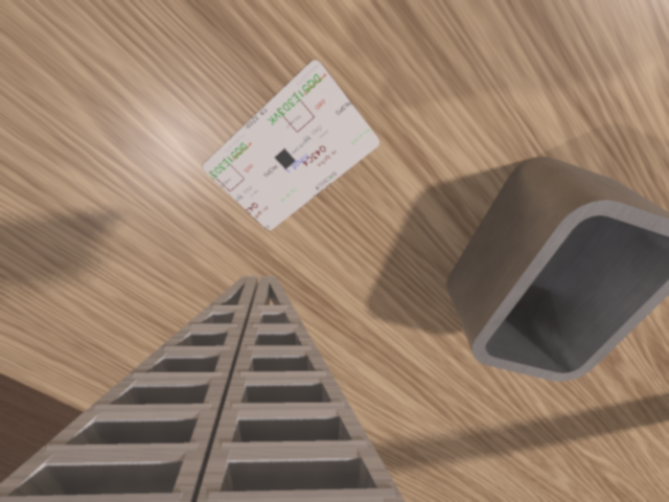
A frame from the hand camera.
distance from camera to the card near 293,147 = 0.21 m.
depth at the bin near 575,281 = 0.24 m.
Euclidean the bin near 575,281–the card near 293,147 = 0.19 m.
closer to camera (point 18,363 vs point 359,97) = Point 359,97.
point 134,150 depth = 0.21 m.
